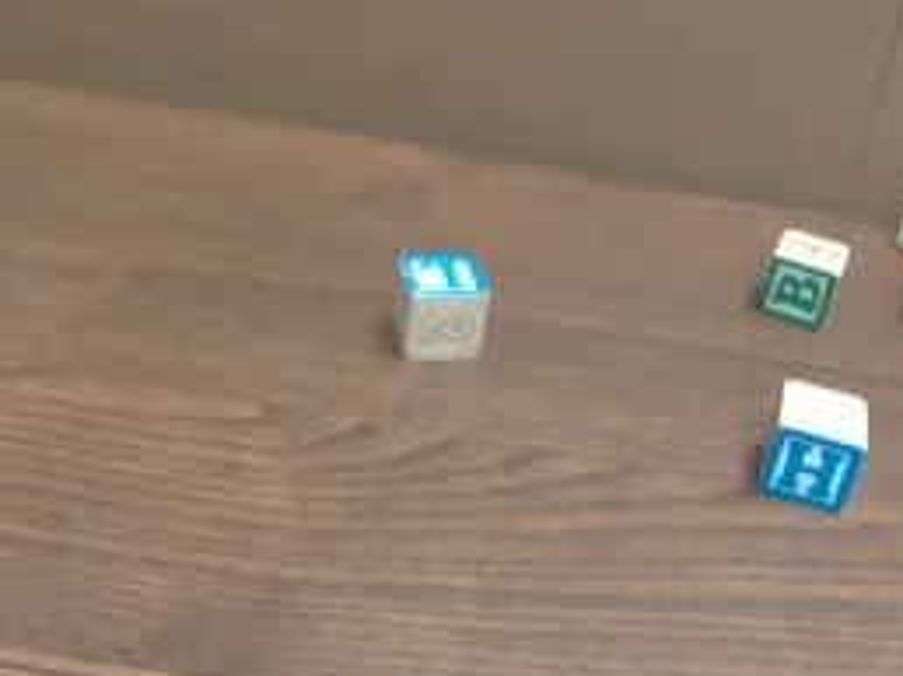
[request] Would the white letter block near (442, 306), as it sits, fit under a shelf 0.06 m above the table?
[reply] Yep
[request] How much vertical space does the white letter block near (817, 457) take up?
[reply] Its top is 0.031 m up.
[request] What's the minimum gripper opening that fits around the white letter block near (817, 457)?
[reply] 0.029 m or so.
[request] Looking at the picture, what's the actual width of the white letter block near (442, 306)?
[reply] I'd say 0.035 m.
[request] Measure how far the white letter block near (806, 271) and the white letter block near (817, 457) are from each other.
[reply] roughly 0.133 m
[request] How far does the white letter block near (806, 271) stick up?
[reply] It stands 0.031 m high.
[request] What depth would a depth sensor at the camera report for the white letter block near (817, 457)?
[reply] It's 0.387 m away.
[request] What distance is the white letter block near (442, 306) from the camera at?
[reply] Maybe 0.431 m.
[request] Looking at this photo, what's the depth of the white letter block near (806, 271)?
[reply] Approximately 0.501 m.
